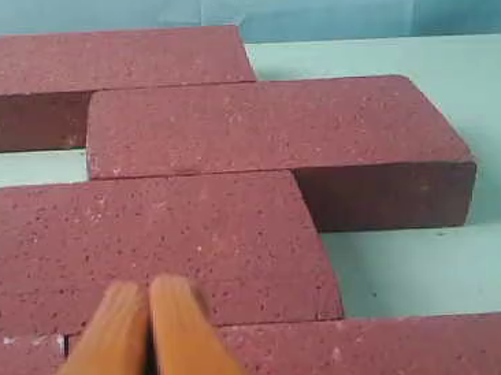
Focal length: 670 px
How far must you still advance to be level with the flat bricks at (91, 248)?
Depth-wise, along the approach, the flat bricks at (91, 248) lies in front of the fingers by 20.7 cm.
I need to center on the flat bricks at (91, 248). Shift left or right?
Relative to the gripper, the flat bricks at (91, 248) is on the left.
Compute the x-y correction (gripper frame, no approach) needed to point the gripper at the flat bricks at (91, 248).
To line the gripper up with the flat bricks at (91, 248) in its own frame, it should move 3.1 cm left and 9.6 cm down.
